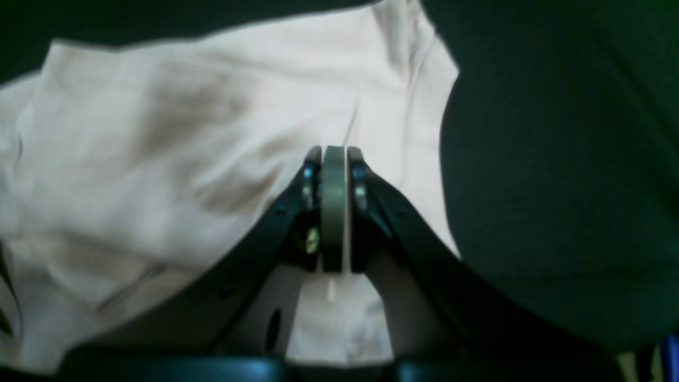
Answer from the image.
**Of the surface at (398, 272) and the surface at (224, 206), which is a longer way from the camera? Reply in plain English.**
The surface at (224, 206), by depth.

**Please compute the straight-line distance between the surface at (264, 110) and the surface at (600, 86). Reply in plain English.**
Around 7.9 inches, point to point.

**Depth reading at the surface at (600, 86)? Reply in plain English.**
Depth: 6.9 inches.

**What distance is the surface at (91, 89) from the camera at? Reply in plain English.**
That's 6.2 inches.

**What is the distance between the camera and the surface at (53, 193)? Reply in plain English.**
I'd say 6.2 inches.

